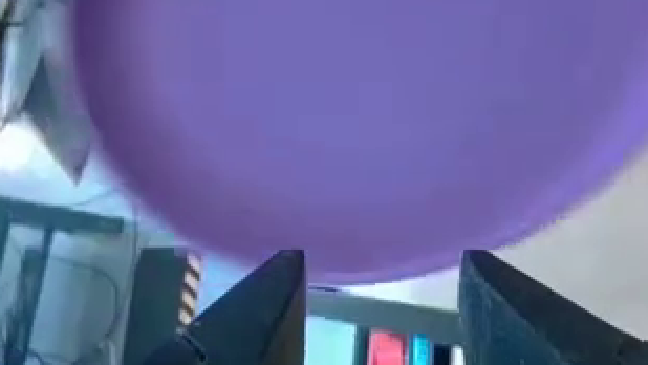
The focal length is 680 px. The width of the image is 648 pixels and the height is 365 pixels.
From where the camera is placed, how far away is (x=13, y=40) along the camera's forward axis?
15.438 feet

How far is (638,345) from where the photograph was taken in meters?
0.073

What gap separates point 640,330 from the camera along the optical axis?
20.9cm

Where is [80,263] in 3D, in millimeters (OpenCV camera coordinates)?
(-1095, 362, 3073)

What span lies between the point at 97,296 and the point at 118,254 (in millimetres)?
215

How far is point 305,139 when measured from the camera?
7.66 inches

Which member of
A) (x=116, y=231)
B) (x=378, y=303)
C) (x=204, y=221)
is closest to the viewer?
(x=204, y=221)

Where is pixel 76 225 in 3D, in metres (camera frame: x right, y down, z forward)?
(-1.112, 0.191, 3.064)

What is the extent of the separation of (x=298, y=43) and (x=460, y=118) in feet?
0.193

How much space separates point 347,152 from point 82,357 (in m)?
2.992

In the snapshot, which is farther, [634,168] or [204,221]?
[634,168]

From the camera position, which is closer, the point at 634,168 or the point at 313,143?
the point at 313,143

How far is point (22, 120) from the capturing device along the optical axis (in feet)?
14.392

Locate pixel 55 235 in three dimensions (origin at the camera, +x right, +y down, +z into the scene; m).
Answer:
(-1.198, 0.237, 3.042)

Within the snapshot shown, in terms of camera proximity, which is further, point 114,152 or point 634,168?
point 634,168

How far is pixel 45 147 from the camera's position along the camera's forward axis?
153.04 inches

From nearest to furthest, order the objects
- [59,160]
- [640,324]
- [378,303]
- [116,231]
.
[640,324], [378,303], [116,231], [59,160]

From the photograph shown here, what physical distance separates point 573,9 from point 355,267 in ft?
0.284

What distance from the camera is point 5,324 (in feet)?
9.500

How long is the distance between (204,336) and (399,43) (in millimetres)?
137

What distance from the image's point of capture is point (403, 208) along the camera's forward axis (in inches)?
6.77

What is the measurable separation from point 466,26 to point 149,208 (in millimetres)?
100

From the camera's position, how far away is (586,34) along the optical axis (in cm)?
16.9
